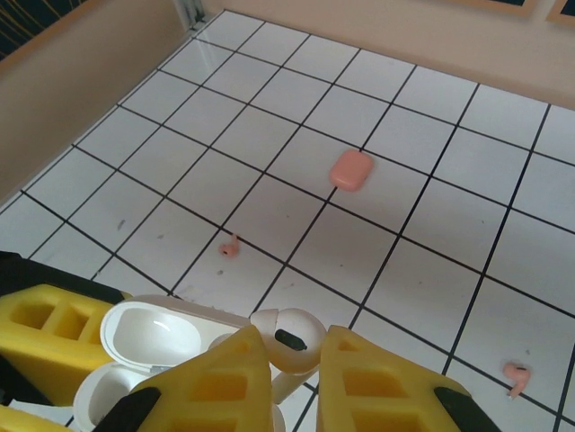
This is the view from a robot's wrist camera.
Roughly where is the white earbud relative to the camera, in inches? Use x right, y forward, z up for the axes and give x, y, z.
(0.1, 3.5, -1.2)
